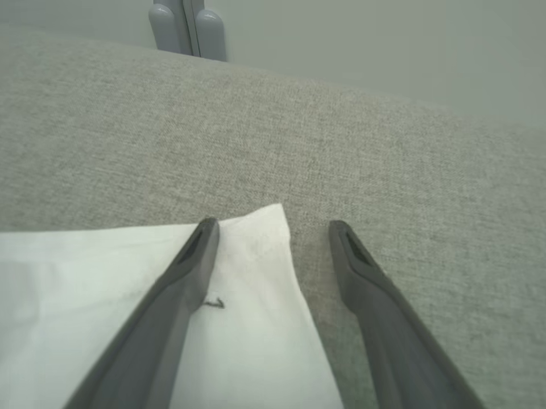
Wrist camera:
**Question:** What is the depth value of the point @ (70, 307), in meters? Answer in JSON.
**Answer:** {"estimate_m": 0.084}

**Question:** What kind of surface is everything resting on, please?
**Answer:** A grey, fabric-like textured surface.

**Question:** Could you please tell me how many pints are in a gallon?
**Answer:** There are eight pints in a gallon.

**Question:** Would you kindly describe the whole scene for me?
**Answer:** A white cloth with a pointed corner and a small dark mark lies on a grey, woven-looking surface. Two dark gripper fingers reach in from the bottom of the view, one of them over the cloth. Beyond the surface is a plain pale grey-green area, with a pair of rounded grey parts at the top edge.

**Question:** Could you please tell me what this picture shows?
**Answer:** It shows a piece of white fabric on a grey textured surface, with two dark gripper fingers in the foreground.

